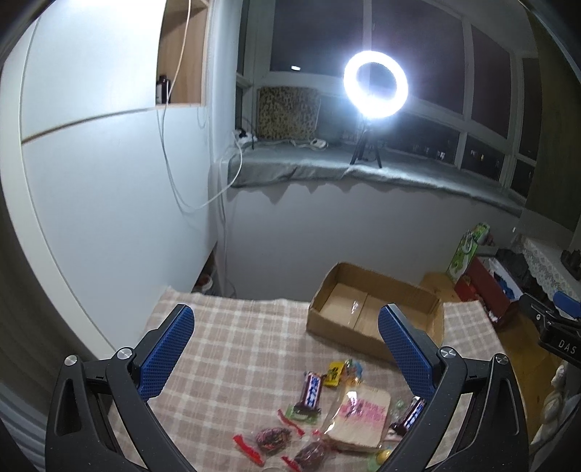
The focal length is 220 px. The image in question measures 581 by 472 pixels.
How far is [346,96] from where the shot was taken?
3.809 feet

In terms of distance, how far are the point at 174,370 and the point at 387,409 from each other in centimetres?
34.8

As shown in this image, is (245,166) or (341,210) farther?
(341,210)

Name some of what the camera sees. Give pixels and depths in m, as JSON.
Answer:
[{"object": "small yellow packet", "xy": [334, 374], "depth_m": 0.314}]

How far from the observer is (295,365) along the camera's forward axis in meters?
0.339

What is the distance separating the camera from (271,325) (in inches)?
16.16

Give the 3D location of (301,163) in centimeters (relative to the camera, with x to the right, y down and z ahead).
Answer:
(5.0, -25.6, 71.1)

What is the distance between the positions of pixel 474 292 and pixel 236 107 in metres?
1.582

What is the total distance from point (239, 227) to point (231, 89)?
597 millimetres

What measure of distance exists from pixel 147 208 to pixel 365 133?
2.526ft

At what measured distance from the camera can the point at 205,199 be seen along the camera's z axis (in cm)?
71.5

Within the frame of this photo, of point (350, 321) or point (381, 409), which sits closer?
point (381, 409)

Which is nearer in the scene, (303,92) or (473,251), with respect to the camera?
(473,251)

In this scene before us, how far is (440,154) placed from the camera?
4.323ft

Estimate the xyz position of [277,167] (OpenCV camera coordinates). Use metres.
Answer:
(-0.030, -0.247, 0.719)

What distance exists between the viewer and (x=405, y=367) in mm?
74

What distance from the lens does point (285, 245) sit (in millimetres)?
886

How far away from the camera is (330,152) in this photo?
0.941m
